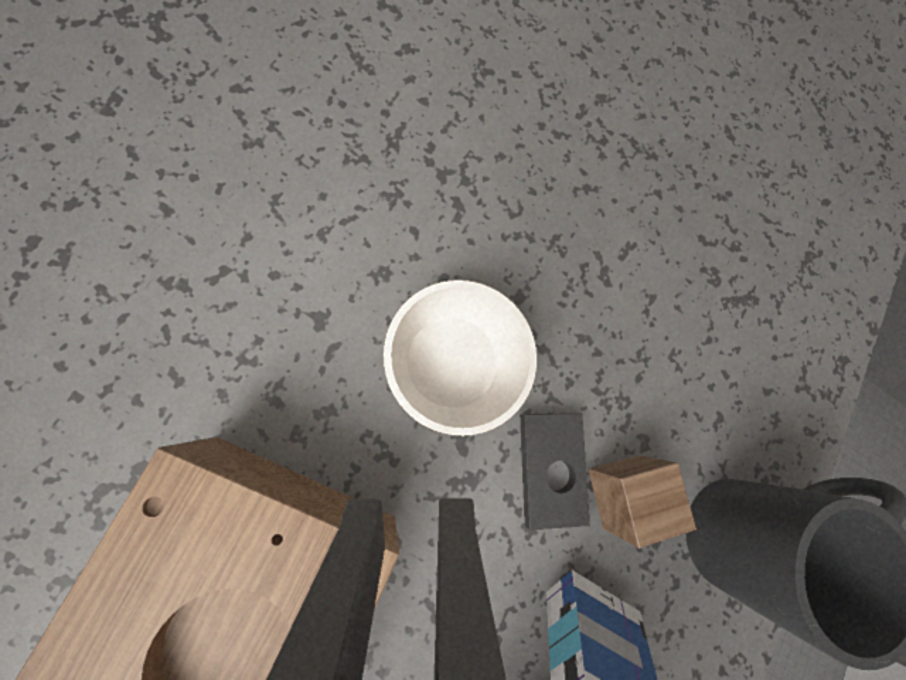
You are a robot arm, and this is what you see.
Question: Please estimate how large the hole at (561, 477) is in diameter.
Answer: 1.8 centimetres

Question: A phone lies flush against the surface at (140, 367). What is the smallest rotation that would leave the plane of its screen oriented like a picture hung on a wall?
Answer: 90 deg

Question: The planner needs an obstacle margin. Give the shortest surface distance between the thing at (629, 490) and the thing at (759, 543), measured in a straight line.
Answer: 2.1 centimetres

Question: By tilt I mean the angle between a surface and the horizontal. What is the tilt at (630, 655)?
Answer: 53 deg

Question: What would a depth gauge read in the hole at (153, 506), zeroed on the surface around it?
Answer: 0.3 centimetres

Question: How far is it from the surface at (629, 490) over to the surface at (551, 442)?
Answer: 4.6 centimetres

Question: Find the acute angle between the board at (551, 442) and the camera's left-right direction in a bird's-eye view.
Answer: 89 deg

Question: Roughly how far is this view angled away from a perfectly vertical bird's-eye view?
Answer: 14 deg

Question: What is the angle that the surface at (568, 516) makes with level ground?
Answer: 0 deg

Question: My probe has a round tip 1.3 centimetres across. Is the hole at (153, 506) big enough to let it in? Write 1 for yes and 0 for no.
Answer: 0

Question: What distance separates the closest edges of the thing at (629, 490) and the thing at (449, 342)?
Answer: 6.4 centimetres

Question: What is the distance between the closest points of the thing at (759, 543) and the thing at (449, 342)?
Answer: 13.1 centimetres

